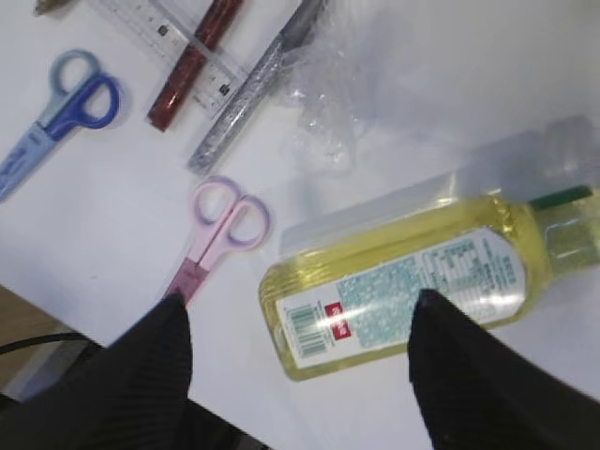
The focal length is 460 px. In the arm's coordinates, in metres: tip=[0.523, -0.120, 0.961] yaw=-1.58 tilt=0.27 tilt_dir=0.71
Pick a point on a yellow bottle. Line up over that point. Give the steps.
Yellow bottle: at (338, 302)
Where the gripper would land: (341, 188)
Gap right in the picture ≈ 0.004 m
Gap up in the picture ≈ -0.045 m
Picture right, in the arm's axes = (cos(yaw), sin(yaw)) = (cos(-1.58), sin(-1.58)) = (-0.009, -1.000)
Picture up, in the arm's axes = (-sin(yaw), cos(yaw)) = (1.000, -0.009)
Move = gap right × picture right + gap up × picture up = 0.004 × (-0.009, -1.000) + (-0.045) × (1.000, -0.009) = (-0.045, -0.004) m
New position = tip + move = (0.523, -0.120) + (-0.045, -0.004) = (0.478, -0.124) m
Distance to move = √((-0.045)² + (-0.004)²) = 0.045 m
Lined up to begin with (within 0.02 m)? 0.045 ≥ 0.02, so no
